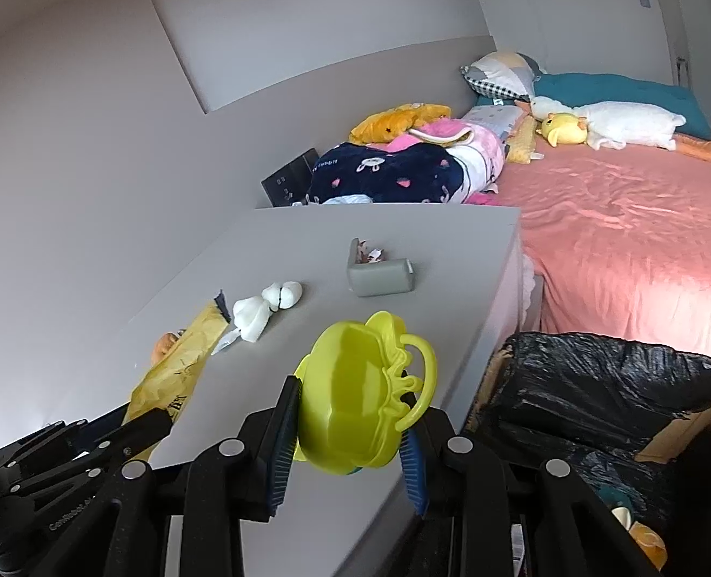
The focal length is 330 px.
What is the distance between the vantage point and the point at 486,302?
0.253 metres

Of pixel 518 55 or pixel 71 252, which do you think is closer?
pixel 71 252

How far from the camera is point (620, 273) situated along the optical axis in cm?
55.8

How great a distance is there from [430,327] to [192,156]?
501mm

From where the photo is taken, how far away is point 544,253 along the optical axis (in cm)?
66.3

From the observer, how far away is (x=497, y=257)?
0.286 metres

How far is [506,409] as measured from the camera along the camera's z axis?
0.325 meters

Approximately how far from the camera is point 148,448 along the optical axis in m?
0.142

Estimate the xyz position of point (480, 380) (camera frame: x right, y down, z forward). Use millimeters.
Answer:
(115, 83, 281)

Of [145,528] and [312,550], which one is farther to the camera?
[312,550]

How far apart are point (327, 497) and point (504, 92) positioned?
1795 mm

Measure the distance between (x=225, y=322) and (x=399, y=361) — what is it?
101mm

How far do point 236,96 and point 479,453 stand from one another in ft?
2.238

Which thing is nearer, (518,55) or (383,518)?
(383,518)

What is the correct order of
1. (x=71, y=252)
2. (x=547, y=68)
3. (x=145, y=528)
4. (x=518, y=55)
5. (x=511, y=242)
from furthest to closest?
(x=547, y=68), (x=518, y=55), (x=71, y=252), (x=511, y=242), (x=145, y=528)

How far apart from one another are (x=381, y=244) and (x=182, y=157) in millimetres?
392

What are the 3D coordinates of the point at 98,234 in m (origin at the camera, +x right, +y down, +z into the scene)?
(-0.395, -0.089, 0.393)

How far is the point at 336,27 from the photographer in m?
0.703

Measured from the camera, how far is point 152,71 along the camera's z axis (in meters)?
0.395

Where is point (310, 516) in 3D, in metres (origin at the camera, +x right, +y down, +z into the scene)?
(-0.026, 0.137, 0.164)

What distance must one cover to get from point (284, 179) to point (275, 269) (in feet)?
1.115

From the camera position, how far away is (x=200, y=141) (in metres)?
0.507

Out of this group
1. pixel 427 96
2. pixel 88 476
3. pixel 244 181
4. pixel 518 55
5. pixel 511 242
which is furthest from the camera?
pixel 518 55
